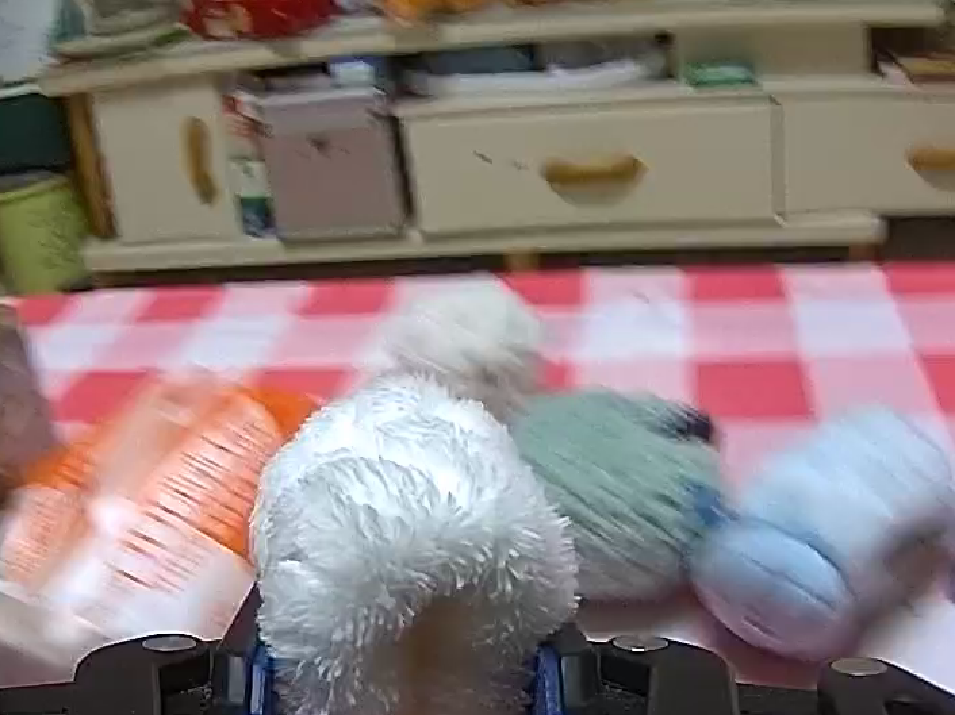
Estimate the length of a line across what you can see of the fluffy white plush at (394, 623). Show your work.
Actual size ≈ 3.3 cm
Opposite edges: (261, 621), (557, 626)
Size in pixels = √((557 - 261)² + (626 - 621)²) = 296 px
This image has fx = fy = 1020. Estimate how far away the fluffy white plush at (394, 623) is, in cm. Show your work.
Distance from the camera = focal length × actual size / size in pixels = 1020 × 3.3 / 296 = 11.4 cm
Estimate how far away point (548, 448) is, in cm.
30.1
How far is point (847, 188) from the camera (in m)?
1.29
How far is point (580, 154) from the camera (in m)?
1.36
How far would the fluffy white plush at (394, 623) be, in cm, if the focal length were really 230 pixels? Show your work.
Distance from the camera = focal length × actual size / size in pixels = 230 × 3.3 / 296 = 2.6 cm
